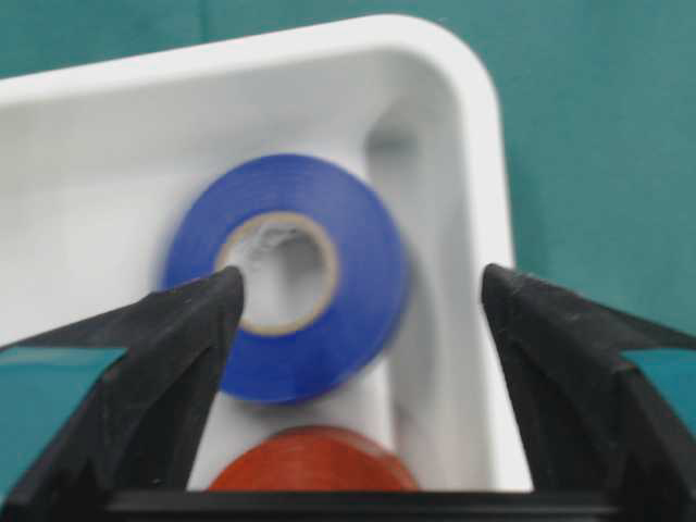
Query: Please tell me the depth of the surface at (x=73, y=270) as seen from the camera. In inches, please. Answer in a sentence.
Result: From the lens, the surface at (x=73, y=270) is about 9.4 inches away.
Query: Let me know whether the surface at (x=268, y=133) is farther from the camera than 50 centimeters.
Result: no
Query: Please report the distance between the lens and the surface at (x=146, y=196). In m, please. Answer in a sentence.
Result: The camera is separated from the surface at (x=146, y=196) by 0.237 meters.
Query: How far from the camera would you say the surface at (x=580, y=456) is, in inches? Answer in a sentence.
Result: Measured from the camera, the surface at (x=580, y=456) is 4.9 inches away.
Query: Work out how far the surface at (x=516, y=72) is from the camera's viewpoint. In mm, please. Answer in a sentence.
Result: The surface at (x=516, y=72) sits 217 millimeters from the camera.
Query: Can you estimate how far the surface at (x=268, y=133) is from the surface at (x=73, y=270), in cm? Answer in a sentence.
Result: A straight line from the surface at (x=73, y=270) to the surface at (x=268, y=133) would be 8.4 centimeters long.
